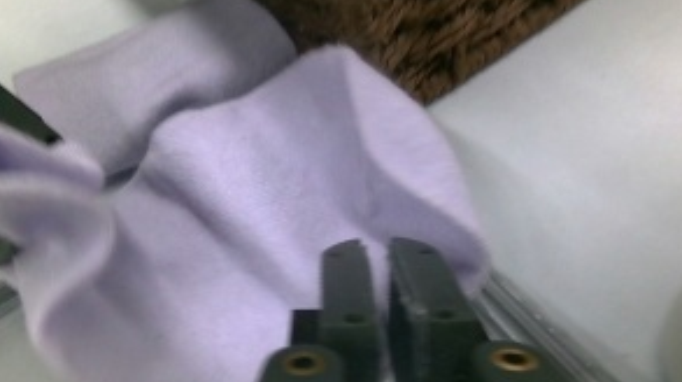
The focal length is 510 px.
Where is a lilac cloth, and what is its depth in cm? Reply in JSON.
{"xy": [164, 271], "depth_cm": 11.3}
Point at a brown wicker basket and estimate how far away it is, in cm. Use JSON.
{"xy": [429, 24], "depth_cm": 13.9}
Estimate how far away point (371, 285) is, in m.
0.085
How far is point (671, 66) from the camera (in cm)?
15.1
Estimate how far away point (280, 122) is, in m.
0.123
